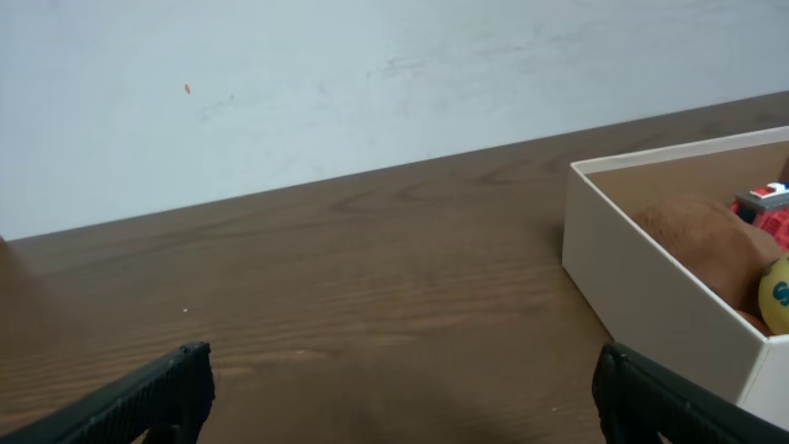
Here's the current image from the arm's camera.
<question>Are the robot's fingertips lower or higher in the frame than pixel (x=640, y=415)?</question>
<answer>higher</answer>
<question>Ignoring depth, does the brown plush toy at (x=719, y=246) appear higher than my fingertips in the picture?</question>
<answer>yes</answer>
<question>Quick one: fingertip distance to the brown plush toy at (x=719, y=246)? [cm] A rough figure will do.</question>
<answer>24</answer>
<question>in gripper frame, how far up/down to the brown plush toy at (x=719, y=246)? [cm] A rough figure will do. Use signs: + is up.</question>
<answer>-5</answer>
